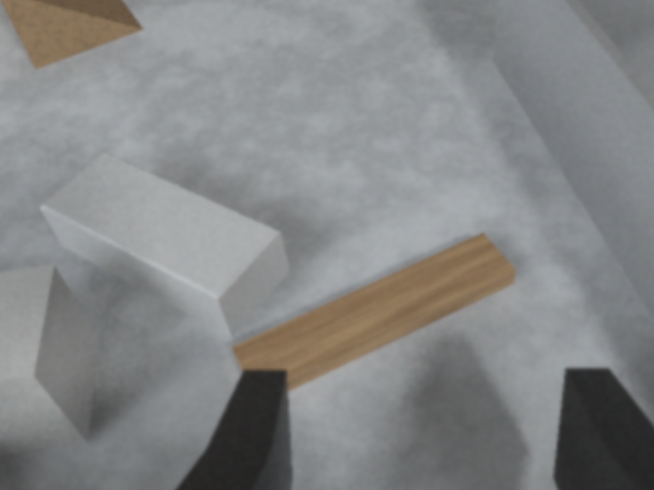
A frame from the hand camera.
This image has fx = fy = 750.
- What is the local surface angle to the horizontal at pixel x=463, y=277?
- 0°
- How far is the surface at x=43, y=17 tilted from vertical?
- 0°
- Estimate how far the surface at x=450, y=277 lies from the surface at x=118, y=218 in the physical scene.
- 85 millimetres
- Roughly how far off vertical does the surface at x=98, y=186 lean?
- 90°
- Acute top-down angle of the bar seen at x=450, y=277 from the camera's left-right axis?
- 26°
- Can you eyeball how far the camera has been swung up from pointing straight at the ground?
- 42°
